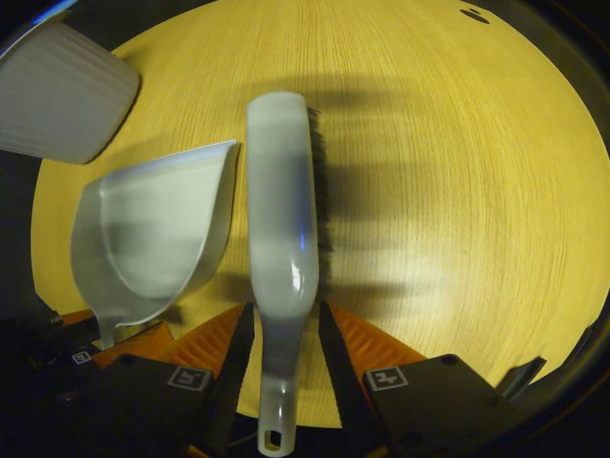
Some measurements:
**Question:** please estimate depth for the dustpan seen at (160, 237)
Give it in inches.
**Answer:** Somewhere near 6.9 in.

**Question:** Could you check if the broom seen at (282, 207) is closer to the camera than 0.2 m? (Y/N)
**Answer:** Y

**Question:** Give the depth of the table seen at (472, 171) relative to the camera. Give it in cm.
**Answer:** Roughly 13.7 cm.

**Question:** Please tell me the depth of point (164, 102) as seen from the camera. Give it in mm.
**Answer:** 184 mm from the camera.

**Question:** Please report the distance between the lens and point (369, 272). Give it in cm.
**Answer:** Roughly 15.1 cm from the viewpoint.

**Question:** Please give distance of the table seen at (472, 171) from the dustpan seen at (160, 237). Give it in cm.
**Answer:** I get 25.6 cm.

